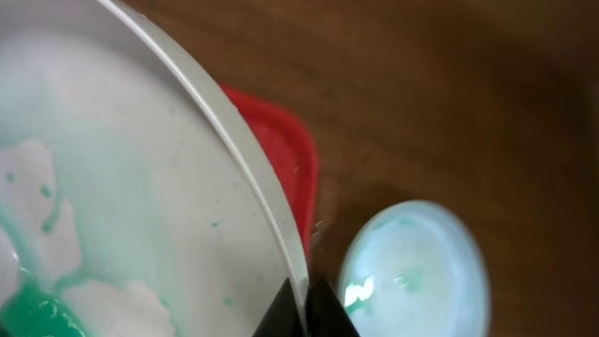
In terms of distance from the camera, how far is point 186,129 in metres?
0.106

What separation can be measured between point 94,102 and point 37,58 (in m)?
0.025

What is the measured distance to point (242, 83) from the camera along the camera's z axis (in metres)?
0.297

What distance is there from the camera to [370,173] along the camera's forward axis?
34.0cm

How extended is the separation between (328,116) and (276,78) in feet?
0.207

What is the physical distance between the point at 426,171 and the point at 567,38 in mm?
439

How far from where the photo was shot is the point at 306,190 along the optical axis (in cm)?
29.3

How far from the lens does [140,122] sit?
0.111 meters

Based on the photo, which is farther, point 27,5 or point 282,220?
point 27,5

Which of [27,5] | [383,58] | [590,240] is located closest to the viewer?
[27,5]

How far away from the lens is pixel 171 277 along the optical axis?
0.125m

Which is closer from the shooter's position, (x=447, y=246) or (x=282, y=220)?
(x=282, y=220)

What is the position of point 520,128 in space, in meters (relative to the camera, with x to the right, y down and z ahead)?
(0.329, -0.059, 0.488)

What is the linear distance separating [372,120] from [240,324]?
28.1cm

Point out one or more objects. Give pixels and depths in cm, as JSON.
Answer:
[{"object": "plate", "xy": [114, 192], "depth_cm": 12.3}]

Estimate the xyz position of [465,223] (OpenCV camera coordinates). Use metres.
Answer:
(0.196, 0.065, 0.388)

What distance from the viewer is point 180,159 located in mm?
110

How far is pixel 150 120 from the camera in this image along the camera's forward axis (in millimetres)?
110
